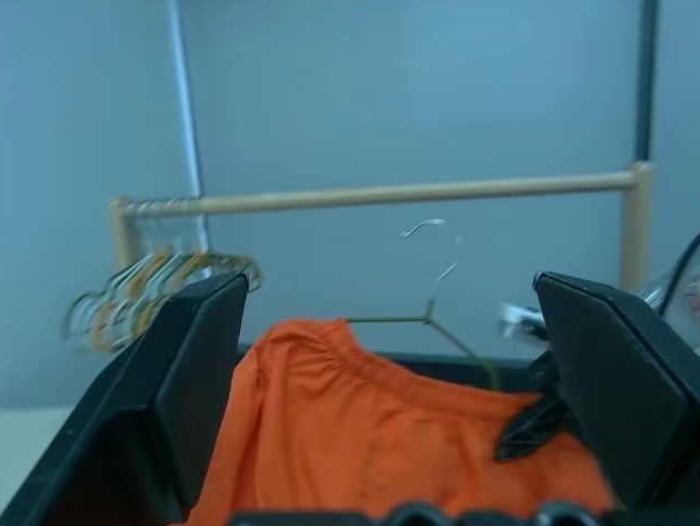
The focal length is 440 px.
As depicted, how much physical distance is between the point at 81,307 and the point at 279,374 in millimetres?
388

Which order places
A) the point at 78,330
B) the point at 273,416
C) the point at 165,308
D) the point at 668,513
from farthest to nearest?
the point at 78,330
the point at 273,416
the point at 165,308
the point at 668,513

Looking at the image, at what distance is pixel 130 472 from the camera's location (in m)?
0.064

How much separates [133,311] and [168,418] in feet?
1.946

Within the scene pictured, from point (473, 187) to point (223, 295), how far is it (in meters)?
0.606

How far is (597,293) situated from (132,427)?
82 mm

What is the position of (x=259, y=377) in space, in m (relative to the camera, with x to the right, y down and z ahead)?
(-0.078, 0.098, 0.372)

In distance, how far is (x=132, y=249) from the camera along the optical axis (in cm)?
68.2

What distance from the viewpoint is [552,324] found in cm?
10.1

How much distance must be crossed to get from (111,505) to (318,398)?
1.073 feet

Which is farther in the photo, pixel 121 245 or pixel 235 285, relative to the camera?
pixel 121 245

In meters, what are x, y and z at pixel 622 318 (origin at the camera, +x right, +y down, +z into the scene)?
(0.047, 0.010, 0.076)

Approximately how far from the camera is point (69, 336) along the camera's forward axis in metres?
0.585

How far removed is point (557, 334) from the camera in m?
0.099

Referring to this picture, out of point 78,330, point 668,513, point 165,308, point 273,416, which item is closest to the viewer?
point 668,513

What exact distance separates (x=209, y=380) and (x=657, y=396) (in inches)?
2.88

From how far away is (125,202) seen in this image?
669mm

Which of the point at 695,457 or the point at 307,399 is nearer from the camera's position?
the point at 695,457

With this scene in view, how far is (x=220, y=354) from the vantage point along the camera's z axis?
84mm

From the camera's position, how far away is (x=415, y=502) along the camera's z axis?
5.4 centimetres

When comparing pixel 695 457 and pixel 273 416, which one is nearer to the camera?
pixel 695 457

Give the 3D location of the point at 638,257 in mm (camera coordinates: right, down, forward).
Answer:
(403, -8, 607)

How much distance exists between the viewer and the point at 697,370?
0.063 meters
